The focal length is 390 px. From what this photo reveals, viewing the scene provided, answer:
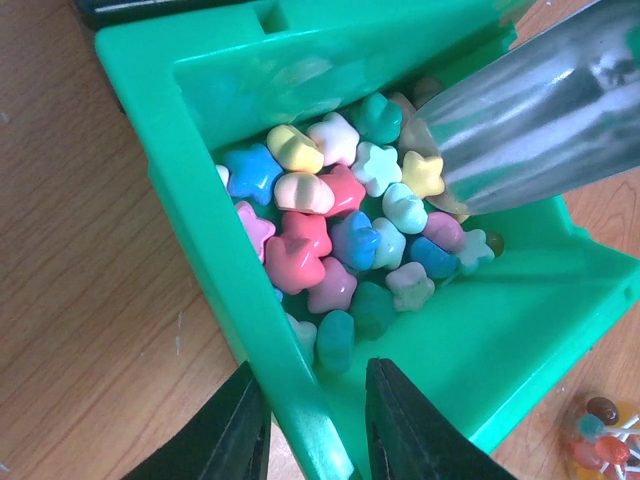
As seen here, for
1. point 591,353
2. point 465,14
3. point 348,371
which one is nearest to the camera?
point 465,14

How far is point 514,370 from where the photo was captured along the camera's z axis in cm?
11.9

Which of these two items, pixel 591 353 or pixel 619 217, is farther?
pixel 619 217

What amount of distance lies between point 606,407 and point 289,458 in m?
0.198

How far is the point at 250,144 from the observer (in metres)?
0.150

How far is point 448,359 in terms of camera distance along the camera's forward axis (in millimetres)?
134

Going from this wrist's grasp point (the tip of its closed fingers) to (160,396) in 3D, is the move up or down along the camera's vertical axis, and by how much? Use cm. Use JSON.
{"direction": "down", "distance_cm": 2.0}

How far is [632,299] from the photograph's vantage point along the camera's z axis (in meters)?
0.136

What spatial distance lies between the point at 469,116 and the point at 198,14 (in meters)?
0.108

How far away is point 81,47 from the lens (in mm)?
136

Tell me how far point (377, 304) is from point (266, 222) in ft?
0.180

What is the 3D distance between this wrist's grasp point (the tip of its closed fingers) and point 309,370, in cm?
1.3

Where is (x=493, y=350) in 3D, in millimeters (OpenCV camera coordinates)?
(59, 36, 130)

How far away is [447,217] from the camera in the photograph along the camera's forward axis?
0.588 feet

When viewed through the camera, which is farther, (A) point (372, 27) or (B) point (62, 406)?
(B) point (62, 406)

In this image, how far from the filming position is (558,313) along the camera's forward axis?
5.34 inches

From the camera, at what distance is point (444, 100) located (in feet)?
0.499

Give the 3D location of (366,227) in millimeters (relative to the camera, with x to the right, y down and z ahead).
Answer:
(20, -6, 154)

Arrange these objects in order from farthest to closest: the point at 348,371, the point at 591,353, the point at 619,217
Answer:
the point at 619,217 > the point at 591,353 > the point at 348,371

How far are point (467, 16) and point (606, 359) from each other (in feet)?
0.812

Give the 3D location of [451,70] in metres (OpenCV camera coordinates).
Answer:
(0.061, -0.077, 0.175)

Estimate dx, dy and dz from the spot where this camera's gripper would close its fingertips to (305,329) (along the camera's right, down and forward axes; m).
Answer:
(-0.005, -0.002, 0.051)

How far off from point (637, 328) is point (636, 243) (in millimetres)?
62

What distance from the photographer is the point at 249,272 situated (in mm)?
80

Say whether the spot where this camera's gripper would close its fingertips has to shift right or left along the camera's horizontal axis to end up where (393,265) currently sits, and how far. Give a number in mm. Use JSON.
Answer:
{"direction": "right", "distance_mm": 33}

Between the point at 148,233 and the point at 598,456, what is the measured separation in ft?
0.853

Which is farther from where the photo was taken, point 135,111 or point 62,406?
point 62,406
